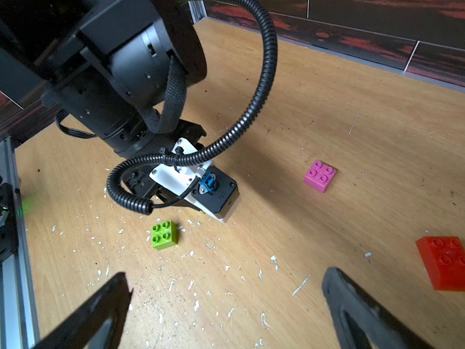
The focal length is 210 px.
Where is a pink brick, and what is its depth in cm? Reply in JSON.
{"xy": [319, 175], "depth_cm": 29.4}
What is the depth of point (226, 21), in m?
0.683
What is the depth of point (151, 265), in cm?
30.3
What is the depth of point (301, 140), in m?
0.355
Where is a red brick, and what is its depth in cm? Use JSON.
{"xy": [445, 263], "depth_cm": 20.8}
